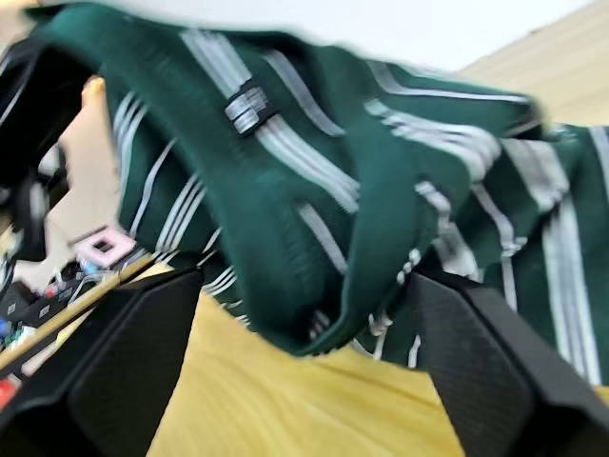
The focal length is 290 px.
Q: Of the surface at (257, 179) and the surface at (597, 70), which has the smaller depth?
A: That's the surface at (257, 179).
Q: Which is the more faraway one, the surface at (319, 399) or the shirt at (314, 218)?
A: Probably the surface at (319, 399).
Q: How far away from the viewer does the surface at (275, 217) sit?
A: Roughly 10.4 cm.
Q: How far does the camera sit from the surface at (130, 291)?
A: The surface at (130, 291) sits about 7.3 cm away.
